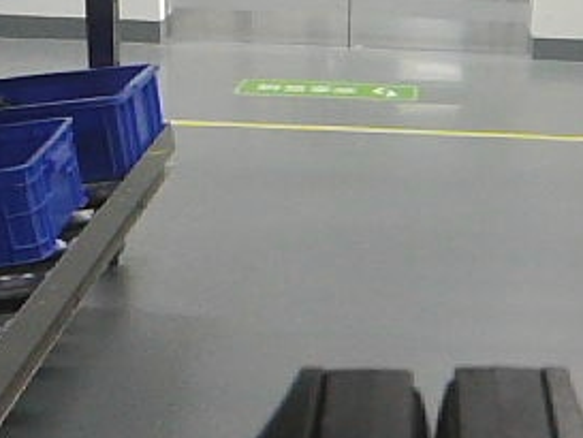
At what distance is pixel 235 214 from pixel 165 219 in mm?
187

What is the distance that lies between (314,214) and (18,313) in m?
1.48

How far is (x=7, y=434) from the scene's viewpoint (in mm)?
1885

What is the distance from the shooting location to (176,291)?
2429 millimetres

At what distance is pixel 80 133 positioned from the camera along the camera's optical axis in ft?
6.80

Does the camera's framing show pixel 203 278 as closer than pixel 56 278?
No

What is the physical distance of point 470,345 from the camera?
7.067 feet

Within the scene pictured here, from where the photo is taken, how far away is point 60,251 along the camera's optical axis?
1782 millimetres

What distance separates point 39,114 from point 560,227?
1.43 meters

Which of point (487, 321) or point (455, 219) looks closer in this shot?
point (487, 321)

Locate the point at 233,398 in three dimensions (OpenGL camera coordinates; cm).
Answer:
(-10.1, -32.6, -198.0)

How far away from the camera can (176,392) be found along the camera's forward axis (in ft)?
6.59

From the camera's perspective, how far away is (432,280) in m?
2.47

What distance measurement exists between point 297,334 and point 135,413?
1.360 feet

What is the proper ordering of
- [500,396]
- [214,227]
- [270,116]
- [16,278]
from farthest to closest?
[270,116]
[214,227]
[16,278]
[500,396]

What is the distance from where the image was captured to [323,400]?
0.11 metres

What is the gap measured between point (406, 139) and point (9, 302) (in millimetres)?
2180

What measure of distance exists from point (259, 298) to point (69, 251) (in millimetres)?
748

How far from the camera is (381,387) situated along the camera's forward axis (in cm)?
10.9

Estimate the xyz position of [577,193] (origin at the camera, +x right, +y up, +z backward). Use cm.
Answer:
(85.1, 7.3, -306.0)

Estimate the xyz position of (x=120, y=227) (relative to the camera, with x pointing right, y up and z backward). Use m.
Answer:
(-0.308, -0.014, -1.982)

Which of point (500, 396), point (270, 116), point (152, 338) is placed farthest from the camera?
point (270, 116)

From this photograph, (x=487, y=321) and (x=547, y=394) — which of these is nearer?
(x=547, y=394)
